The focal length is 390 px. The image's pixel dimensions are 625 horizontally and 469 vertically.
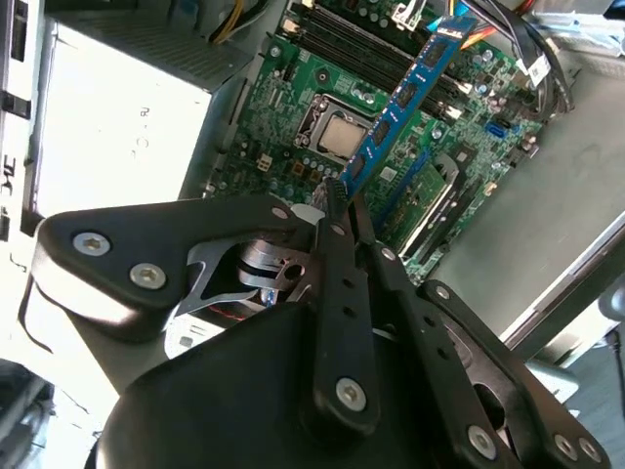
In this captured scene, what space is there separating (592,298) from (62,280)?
0.907 ft

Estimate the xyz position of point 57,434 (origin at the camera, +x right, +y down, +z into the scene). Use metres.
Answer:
(-1.176, 0.939, 1.769)

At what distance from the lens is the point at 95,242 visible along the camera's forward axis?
0.076 m

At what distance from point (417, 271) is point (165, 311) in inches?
14.93

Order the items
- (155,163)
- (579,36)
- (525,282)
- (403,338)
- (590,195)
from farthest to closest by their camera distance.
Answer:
(525,282), (590,195), (579,36), (155,163), (403,338)

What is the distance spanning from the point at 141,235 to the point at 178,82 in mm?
136

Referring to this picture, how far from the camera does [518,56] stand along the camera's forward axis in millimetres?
269

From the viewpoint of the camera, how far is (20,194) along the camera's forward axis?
0.707 ft

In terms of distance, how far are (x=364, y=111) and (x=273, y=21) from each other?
104mm

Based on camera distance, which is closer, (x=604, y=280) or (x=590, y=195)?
(x=604, y=280)

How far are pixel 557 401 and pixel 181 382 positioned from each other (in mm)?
89

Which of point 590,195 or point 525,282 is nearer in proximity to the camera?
point 590,195

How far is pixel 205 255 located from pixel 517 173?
13.38 inches

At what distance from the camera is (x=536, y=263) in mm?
294

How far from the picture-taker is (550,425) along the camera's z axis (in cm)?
8.5

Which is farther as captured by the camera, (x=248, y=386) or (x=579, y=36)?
(x=579, y=36)

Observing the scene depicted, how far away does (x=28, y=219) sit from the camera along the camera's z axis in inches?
9.03

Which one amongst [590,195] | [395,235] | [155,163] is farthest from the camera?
[395,235]

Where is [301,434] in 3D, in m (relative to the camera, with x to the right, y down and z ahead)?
(-0.002, 0.033, 0.063)

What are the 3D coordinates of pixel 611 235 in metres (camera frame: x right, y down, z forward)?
(0.176, 0.003, 0.224)

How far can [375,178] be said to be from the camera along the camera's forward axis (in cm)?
36.9

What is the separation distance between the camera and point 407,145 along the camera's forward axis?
13.83 inches

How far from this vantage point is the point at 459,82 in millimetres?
308
